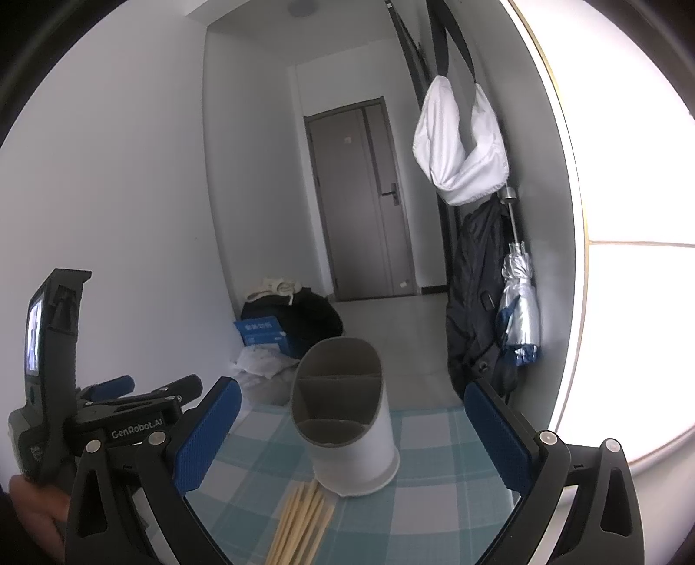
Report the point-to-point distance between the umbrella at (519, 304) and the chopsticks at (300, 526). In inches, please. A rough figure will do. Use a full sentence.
A straight line from the umbrella at (519, 304) to the chopsticks at (300, 526) would be 19 inches long.
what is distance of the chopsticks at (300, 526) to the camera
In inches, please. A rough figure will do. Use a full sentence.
In camera coordinates, the chopsticks at (300, 526) have a depth of 9 inches.
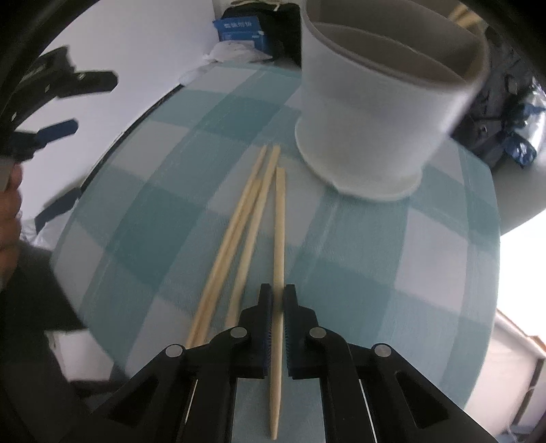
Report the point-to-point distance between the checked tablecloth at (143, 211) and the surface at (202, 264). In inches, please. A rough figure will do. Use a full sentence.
A straight line from the checked tablecloth at (143, 211) to the surface at (202, 264) would be 3 inches long.
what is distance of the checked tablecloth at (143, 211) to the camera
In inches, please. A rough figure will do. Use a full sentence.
In camera coordinates, the checked tablecloth at (143, 211) has a depth of 6 inches.
